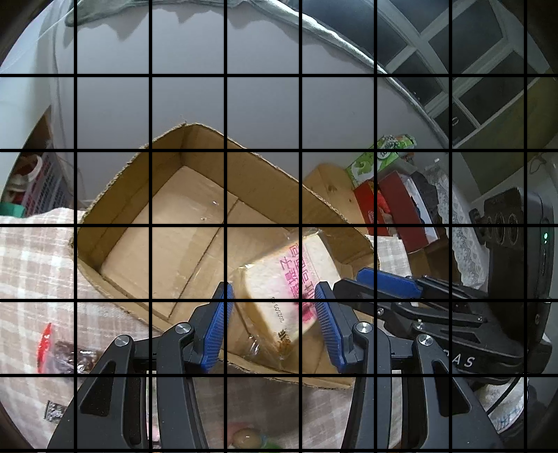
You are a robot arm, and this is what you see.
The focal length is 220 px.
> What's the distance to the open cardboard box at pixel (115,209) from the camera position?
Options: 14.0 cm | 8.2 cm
14.0 cm
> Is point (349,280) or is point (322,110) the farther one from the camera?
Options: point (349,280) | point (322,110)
point (322,110)
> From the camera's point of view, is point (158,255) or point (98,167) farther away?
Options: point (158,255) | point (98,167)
point (98,167)
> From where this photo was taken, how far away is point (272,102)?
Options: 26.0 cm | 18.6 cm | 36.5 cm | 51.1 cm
51.1 cm
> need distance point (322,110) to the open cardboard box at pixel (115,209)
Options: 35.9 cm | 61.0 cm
61.0 cm
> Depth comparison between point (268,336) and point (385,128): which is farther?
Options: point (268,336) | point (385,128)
point (385,128)
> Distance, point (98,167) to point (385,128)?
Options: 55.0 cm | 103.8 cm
103.8 cm
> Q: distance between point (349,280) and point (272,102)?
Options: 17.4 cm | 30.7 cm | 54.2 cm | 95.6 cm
54.2 cm
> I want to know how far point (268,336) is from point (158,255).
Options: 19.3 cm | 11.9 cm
11.9 cm
